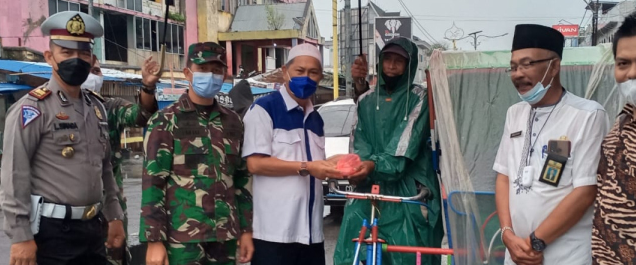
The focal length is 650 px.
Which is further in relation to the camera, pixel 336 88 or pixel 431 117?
pixel 336 88

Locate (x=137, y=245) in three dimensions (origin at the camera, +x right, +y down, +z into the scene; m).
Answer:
(-1.73, 1.08, 6.19)

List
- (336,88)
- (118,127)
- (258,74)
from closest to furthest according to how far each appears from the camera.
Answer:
(118,127), (336,88), (258,74)

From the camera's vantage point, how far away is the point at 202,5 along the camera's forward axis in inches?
1277

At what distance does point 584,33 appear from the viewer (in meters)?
55.8

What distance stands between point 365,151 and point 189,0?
1161 inches

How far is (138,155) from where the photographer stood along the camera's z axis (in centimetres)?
2237

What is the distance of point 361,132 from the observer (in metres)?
3.69

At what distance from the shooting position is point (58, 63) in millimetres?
3116

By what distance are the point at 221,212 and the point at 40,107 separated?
37.9 inches

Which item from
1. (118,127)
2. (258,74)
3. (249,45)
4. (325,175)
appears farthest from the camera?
(249,45)

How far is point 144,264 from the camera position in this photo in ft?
21.0

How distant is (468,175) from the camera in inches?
127

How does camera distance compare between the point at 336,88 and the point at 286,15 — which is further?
the point at 286,15

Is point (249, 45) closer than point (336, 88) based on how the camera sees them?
No

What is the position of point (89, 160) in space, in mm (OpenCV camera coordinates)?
(-1092, 133, 3115)

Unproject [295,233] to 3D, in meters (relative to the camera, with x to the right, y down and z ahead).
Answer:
(-0.11, 0.50, 3.23)

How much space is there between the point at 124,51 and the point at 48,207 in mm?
25013

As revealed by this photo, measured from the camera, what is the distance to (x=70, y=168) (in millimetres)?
3023

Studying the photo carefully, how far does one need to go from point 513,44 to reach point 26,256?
2.25m

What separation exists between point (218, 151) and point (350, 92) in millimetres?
19347

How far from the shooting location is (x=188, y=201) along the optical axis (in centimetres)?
315

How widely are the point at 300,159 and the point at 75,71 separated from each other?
1159 mm
